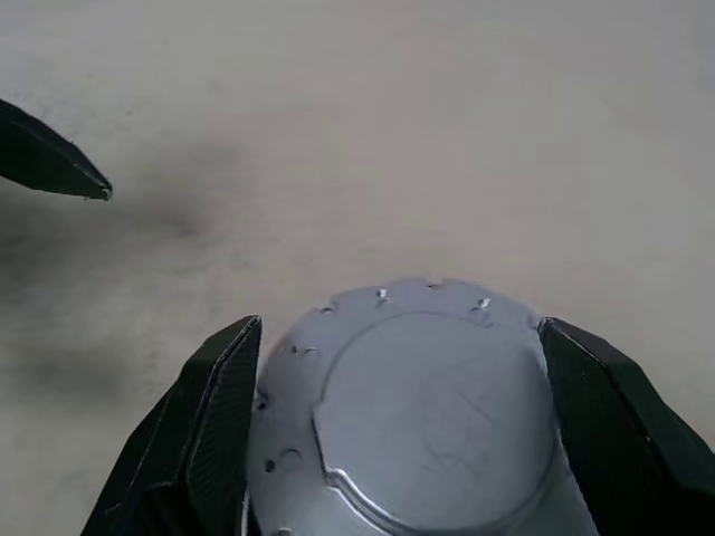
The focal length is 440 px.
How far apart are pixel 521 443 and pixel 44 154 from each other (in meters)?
0.161

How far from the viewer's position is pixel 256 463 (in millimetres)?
90

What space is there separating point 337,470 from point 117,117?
22.2 cm

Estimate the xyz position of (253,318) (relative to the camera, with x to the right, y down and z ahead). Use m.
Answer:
(-0.024, 0.012, 0.107)

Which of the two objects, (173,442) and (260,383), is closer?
(173,442)

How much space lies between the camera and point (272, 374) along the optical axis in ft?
0.338

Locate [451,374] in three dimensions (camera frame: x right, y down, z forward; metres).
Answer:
(0.022, 0.024, 0.097)

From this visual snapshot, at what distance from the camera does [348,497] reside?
82 millimetres

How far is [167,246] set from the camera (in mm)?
167

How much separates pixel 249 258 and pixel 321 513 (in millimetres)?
99

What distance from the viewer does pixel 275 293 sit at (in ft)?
0.496

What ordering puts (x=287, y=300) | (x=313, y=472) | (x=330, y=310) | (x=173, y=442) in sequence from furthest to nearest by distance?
(x=287, y=300)
(x=330, y=310)
(x=313, y=472)
(x=173, y=442)

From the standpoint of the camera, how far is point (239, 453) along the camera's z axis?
84 millimetres

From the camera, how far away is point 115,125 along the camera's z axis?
225mm

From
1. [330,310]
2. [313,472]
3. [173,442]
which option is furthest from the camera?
[330,310]

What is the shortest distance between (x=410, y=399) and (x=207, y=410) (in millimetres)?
43

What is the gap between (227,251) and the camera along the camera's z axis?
164 mm

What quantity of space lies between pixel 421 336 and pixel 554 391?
1.21 inches

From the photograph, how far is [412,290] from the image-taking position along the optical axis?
0.114 metres

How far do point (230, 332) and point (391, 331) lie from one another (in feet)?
0.121

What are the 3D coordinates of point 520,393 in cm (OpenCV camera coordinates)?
(3.6, 2.7, 9.5)

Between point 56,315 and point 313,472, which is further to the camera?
point 56,315

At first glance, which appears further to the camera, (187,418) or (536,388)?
(536,388)
